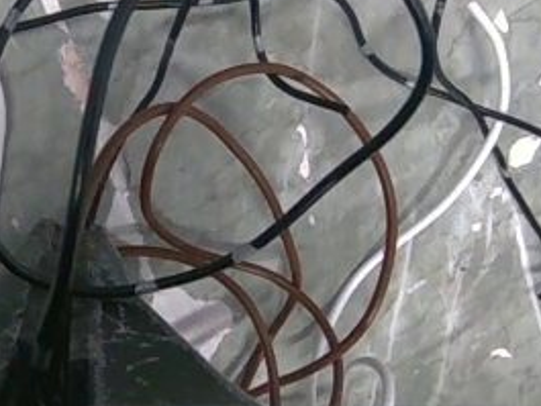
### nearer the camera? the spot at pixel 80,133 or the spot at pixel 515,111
spot at pixel 80,133

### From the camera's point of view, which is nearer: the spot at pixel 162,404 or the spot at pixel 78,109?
spot at pixel 162,404

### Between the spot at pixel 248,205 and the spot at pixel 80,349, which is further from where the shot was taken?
spot at pixel 248,205

